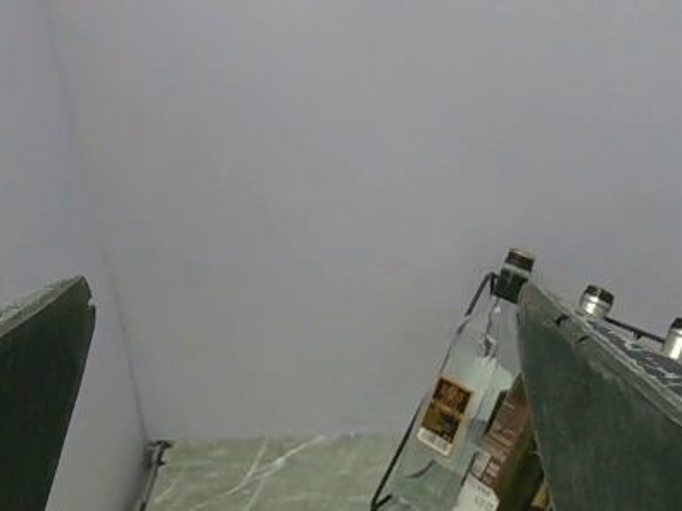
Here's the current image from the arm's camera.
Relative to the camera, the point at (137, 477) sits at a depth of 88.8 cm.
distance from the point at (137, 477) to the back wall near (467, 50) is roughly 61.0 cm
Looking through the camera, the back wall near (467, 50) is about 71.3 cm away.
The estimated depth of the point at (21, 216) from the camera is 63.5 cm.
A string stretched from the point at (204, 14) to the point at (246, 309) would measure 32.9 cm.
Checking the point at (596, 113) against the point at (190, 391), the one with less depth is the point at (596, 113).
